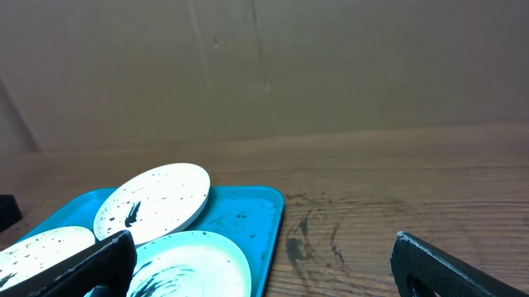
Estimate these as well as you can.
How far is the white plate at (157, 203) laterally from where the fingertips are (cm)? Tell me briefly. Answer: 17.5 centimetres to the left, more or less.
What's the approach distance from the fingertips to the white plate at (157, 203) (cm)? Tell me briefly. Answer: 29.2 centimetres.
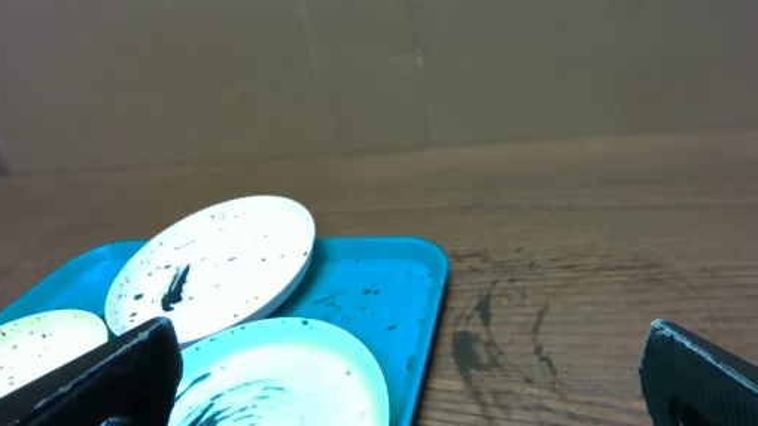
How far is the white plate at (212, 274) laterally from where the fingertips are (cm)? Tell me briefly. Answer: 18.0 centimetres to the left, more or less.
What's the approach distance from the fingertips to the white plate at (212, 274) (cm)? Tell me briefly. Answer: 28.4 centimetres.
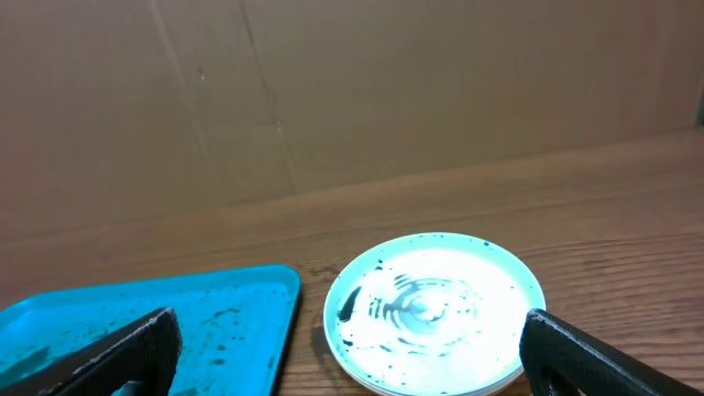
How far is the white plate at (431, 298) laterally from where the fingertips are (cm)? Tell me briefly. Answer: 7.7 centimetres to the right, more or less.
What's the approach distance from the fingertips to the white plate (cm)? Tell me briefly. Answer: 19.7 centimetres.
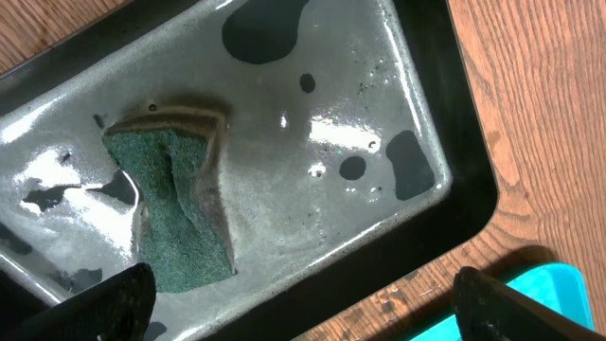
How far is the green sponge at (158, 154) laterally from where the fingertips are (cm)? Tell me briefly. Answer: 6.4 centimetres to the left, more or less.
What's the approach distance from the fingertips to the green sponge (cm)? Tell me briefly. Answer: 5.4 centimetres.
